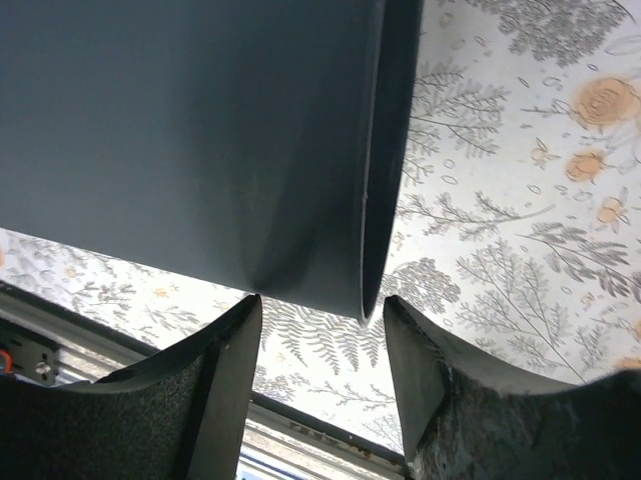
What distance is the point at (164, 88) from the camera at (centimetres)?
approximately 13.5 centimetres

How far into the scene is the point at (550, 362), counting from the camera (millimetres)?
approximately 319 millimetres

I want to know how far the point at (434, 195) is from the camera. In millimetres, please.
approximately 277 millimetres

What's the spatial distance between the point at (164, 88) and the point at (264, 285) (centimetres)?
approximately 7.9 centimetres

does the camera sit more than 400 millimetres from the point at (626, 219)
no

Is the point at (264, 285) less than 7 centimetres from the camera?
no

